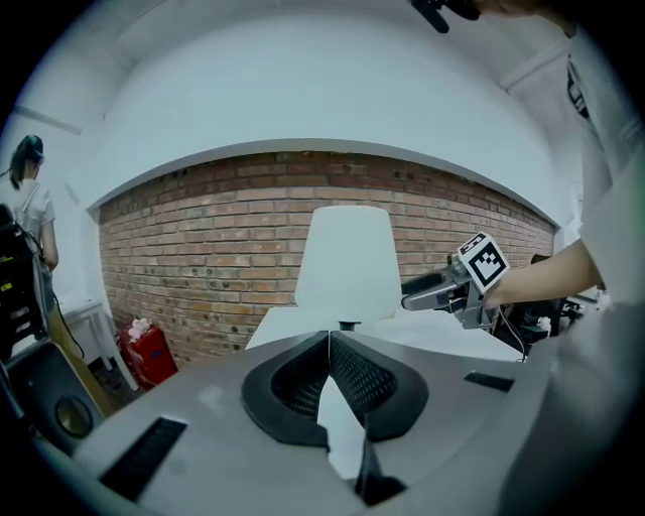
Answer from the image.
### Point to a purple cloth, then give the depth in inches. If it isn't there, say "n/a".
n/a

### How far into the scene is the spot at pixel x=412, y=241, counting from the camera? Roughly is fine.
about 27 in

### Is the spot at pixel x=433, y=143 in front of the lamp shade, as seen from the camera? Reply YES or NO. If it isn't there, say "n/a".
NO

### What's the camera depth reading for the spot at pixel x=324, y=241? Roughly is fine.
about 9 in

